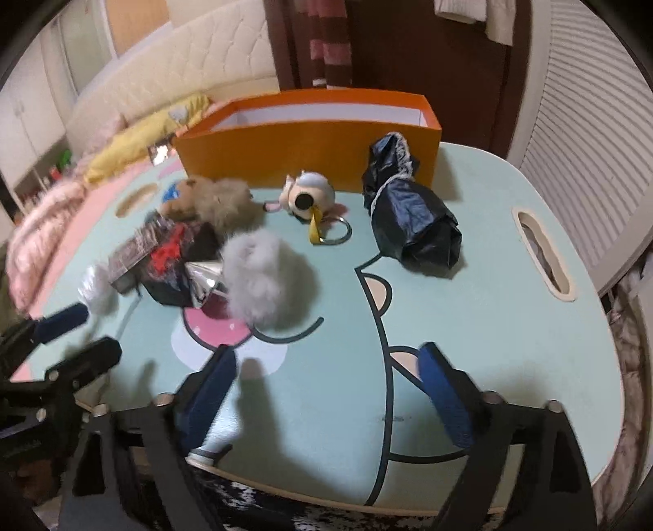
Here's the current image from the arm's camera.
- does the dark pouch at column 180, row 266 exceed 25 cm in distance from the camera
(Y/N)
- N.
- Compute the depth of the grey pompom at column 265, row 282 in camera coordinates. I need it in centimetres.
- 12 cm.
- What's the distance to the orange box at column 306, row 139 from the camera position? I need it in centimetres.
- 17 cm.
